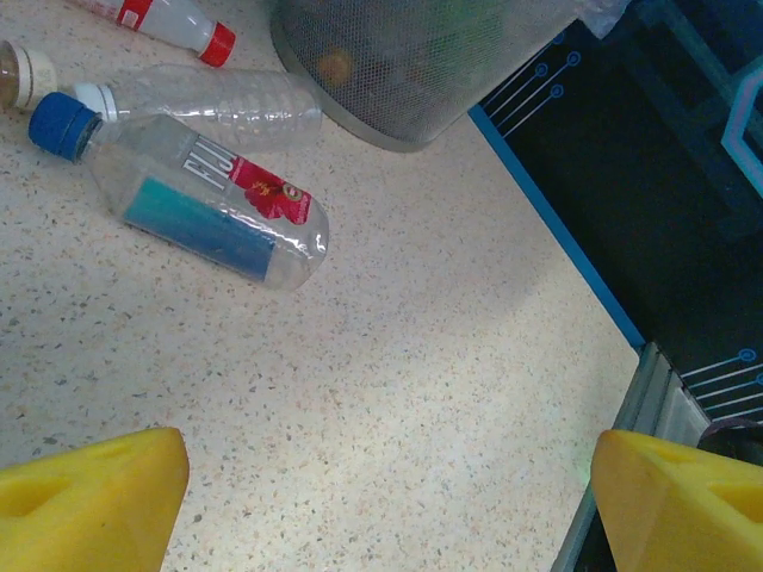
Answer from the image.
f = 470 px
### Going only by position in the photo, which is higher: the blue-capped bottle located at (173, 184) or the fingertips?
The blue-capped bottle located at (173, 184).

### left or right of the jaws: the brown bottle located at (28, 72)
Left.

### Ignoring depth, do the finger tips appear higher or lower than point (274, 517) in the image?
Higher.

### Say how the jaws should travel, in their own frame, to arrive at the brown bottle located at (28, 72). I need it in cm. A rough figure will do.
Left 19 cm, then up 6 cm, then forward 19 cm.

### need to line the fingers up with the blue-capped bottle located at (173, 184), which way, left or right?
Left.

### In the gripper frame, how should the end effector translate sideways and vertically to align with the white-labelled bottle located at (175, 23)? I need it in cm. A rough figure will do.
Left 16 cm, then up 9 cm.

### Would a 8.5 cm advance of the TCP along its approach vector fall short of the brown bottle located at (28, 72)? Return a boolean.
True

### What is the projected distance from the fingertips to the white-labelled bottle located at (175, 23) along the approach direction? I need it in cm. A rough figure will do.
31 cm.

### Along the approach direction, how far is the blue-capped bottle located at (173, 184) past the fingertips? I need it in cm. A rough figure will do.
17 cm.

